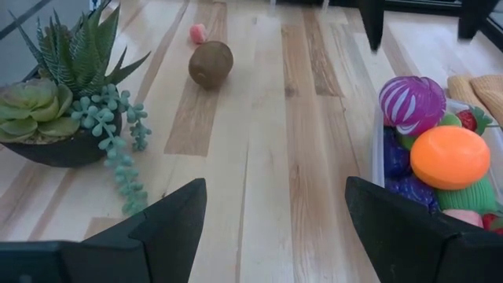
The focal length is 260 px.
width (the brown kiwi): 0.049 meters.
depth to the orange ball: 0.192 meters.
